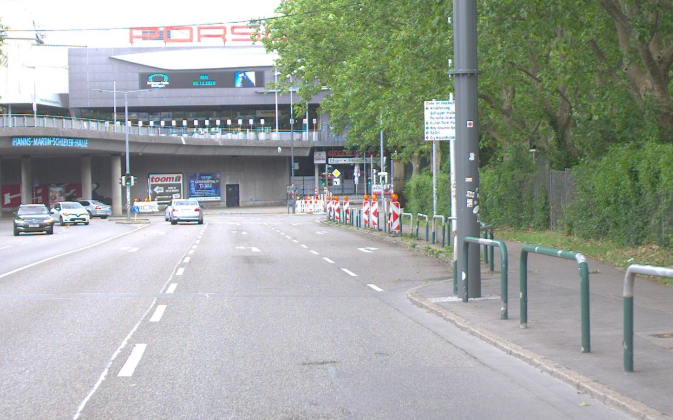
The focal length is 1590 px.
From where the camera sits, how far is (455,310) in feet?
68.0

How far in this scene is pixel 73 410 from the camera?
1163cm

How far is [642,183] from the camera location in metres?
35.3

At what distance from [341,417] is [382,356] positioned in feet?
14.5

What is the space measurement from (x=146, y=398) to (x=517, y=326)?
23.1 ft

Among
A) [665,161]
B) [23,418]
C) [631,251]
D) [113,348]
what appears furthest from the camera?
[631,251]

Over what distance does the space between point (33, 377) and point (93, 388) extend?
43.6 inches

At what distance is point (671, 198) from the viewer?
110 ft

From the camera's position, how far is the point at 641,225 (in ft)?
119

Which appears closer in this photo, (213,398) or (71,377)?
(213,398)

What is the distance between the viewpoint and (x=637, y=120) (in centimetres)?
3594

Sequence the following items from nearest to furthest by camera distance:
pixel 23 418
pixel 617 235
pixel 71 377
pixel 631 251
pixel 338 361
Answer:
pixel 23 418, pixel 71 377, pixel 338 361, pixel 631 251, pixel 617 235

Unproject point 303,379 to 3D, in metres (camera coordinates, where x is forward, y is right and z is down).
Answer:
(13.47, -0.28, 1.43)

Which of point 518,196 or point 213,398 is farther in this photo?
point 518,196

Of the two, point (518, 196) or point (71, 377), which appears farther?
point (518, 196)

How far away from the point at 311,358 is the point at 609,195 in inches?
1124

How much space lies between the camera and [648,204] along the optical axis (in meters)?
35.5

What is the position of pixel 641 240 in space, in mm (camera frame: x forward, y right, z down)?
(36106, 6897, 688)

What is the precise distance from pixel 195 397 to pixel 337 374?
2.00m

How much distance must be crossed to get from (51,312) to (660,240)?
17.1 m

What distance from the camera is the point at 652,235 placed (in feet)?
116

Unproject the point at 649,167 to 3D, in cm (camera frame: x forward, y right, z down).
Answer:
(3491, 684, -93)

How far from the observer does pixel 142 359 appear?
15059 mm
